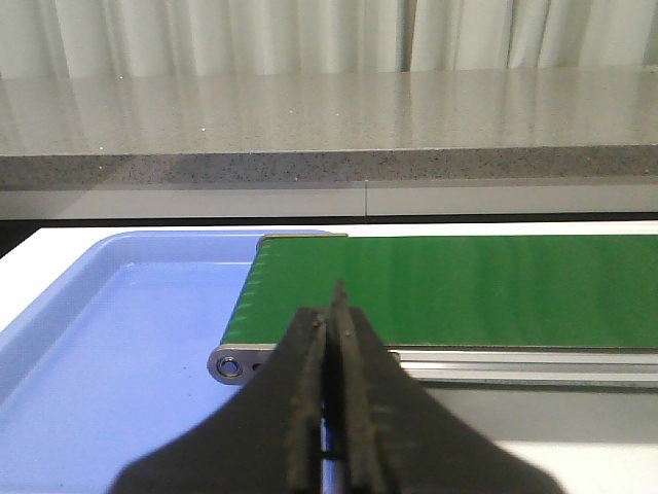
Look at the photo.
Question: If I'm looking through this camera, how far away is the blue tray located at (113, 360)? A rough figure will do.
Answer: Approximately 40 centimeters.

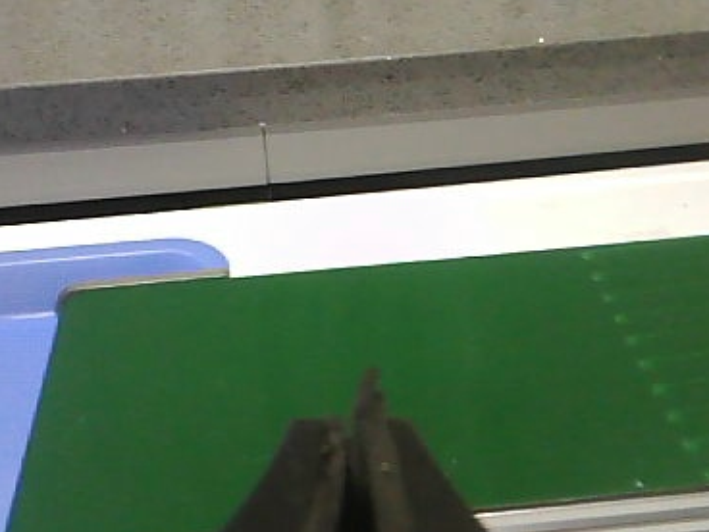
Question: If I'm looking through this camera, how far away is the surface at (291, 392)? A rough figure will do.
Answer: Approximately 38 centimeters.

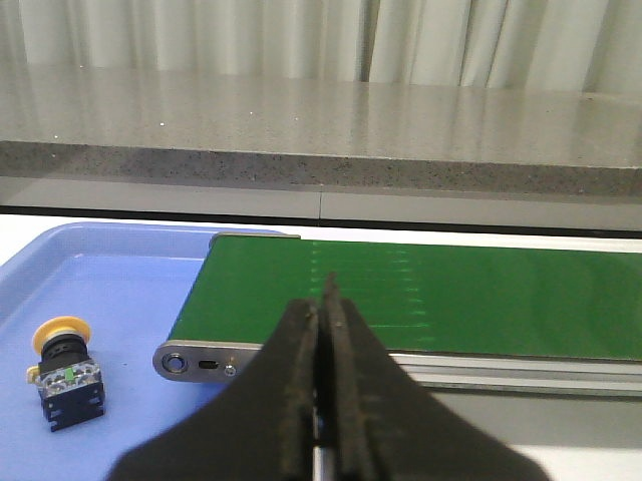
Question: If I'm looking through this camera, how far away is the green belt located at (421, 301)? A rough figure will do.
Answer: Approximately 36 centimeters.

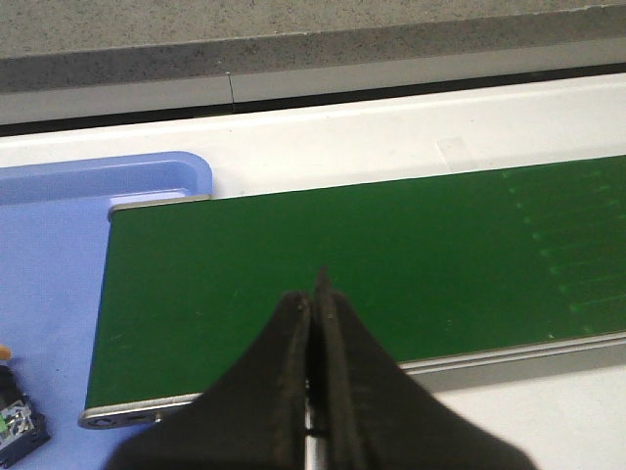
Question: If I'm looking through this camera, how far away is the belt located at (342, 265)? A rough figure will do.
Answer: Approximately 34 centimeters.

